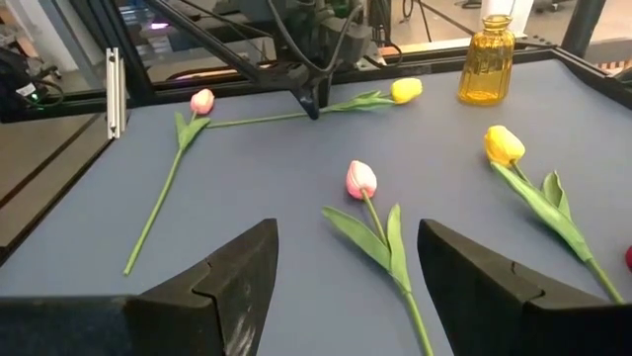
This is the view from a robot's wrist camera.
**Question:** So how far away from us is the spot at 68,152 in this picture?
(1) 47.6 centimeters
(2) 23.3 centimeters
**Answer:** (1) 47.6 centimeters

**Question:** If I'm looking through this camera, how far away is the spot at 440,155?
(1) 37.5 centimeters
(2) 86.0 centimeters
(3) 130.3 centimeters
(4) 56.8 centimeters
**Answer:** (1) 37.5 centimeters

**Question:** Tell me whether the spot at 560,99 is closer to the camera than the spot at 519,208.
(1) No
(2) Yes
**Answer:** (1) No

